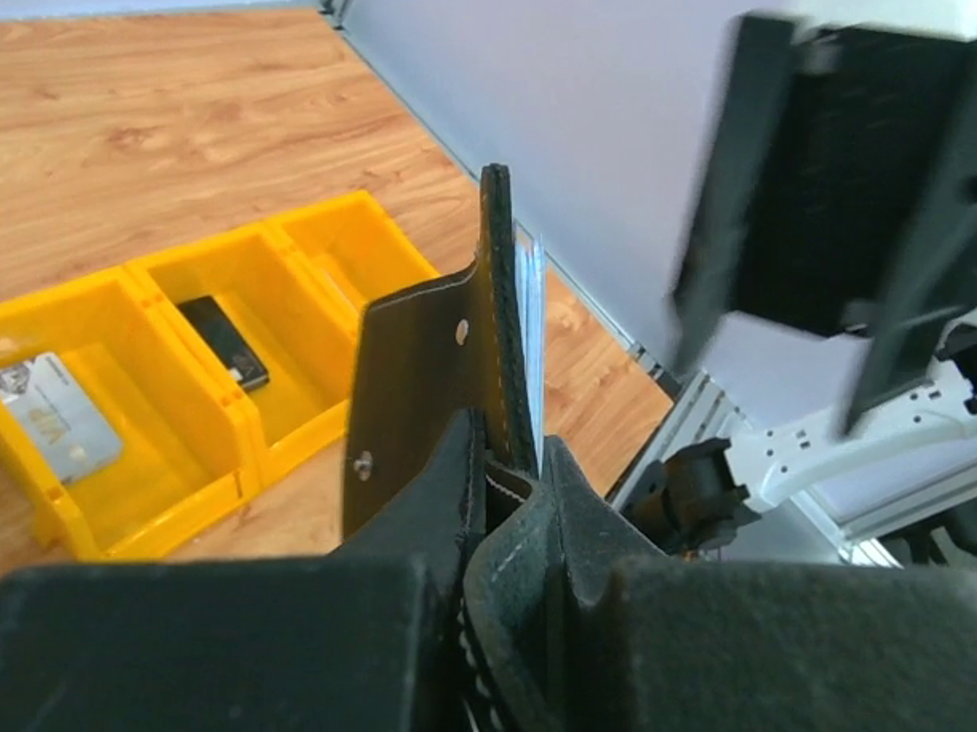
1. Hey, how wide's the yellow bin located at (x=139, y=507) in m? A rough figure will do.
0.12 m.
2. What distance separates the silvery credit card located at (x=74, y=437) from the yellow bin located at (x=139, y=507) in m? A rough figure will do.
0.06 m.
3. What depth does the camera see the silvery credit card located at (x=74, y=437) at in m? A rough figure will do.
0.45 m.
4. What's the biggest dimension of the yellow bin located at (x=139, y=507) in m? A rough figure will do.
0.18 m.
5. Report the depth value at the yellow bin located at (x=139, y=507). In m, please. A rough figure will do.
0.47 m.
